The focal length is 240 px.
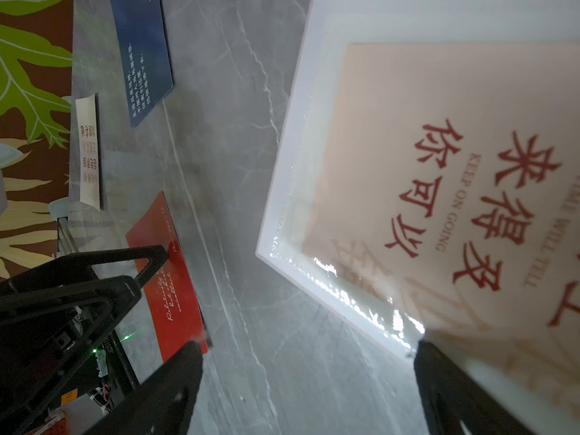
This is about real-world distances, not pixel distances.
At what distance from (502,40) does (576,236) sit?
0.196 ft

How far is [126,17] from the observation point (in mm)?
257

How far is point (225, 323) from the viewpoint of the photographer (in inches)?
7.61

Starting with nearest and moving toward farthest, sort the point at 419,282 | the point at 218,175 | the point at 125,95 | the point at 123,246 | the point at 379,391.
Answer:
the point at 419,282 < the point at 379,391 < the point at 218,175 < the point at 125,95 < the point at 123,246

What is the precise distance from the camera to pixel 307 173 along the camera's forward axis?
0.13m

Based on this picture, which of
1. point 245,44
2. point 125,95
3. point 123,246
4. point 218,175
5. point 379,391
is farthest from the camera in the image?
point 123,246

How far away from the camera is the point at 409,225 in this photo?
95 millimetres

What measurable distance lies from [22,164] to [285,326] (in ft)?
1.88

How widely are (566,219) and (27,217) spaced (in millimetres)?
723

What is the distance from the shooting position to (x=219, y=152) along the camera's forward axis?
0.590 ft

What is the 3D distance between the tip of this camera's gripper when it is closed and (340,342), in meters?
0.04

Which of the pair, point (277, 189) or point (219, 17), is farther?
point (219, 17)

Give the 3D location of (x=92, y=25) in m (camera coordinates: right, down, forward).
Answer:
(-0.246, -0.224, 0.322)

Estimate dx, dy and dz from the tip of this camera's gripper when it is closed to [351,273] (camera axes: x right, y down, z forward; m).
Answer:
(0.023, -0.024, 0.024)

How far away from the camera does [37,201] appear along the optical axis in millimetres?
498

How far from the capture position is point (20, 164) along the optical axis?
0.46 meters

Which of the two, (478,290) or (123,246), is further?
(123,246)

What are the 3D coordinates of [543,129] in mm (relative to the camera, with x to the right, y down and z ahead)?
(76, -24, 67)

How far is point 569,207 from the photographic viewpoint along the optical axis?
0.07 m

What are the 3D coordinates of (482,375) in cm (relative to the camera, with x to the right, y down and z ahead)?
(7.1, 5.4, 8.5)

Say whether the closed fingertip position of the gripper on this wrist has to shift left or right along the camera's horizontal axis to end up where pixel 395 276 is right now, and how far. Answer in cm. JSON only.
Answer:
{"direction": "right", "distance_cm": 3.8}

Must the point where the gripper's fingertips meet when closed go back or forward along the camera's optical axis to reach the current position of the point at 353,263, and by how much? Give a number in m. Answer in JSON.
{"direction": "forward", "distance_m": 0.023}

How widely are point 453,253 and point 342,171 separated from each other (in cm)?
5.7

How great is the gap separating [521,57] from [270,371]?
19.0 centimetres

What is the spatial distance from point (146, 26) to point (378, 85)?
0.789 ft

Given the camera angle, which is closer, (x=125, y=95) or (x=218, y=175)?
(x=218, y=175)

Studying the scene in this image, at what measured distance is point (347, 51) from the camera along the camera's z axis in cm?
11.1
